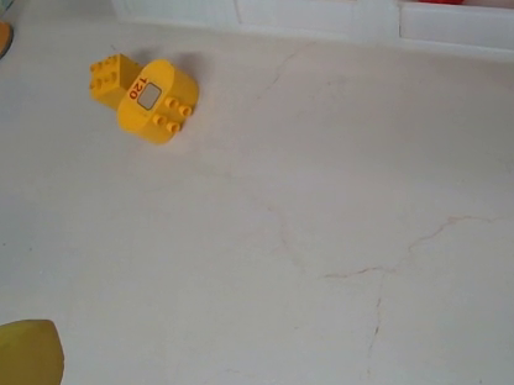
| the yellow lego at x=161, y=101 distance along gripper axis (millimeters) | 277 |
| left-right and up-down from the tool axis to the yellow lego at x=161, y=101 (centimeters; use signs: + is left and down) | +10.3, +4.3 |
